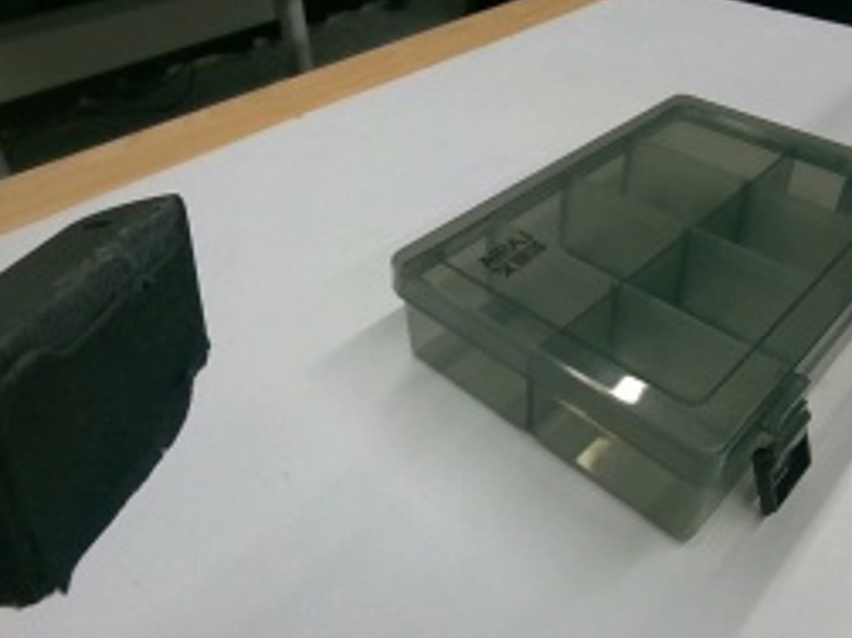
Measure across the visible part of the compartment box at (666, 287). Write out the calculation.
Actual size ≈ 13.5 cm
Edges: (490, 200), (819, 363)
Size in pixels = √((819 − 490)² + (363 − 200)²) = 367 px
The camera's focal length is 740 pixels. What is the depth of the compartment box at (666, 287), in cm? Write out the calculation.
Distance from the camera = focal length × actual size ÷ size in pixels = 740 × 13.5 ÷ 367 = 27.2 cm
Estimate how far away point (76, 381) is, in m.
0.066
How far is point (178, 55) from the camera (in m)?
1.873
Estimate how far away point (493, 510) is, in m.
0.231
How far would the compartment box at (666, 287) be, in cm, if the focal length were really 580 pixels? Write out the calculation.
Distance from the camera = focal length × actual size ÷ size in pixels = 580 × 13.5 ÷ 367 = 21.3 cm
